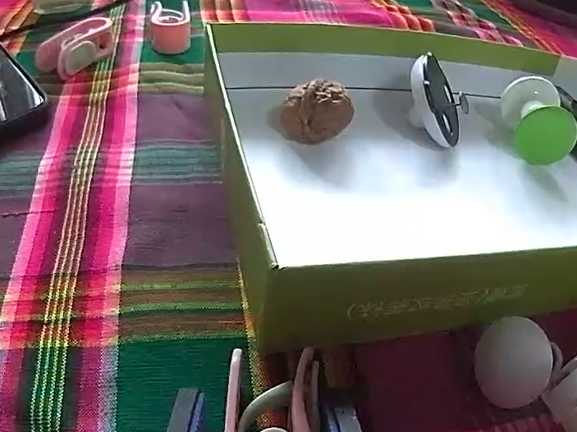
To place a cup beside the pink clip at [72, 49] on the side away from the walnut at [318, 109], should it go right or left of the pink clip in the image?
Left.
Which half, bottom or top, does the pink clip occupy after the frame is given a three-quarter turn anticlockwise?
Top.
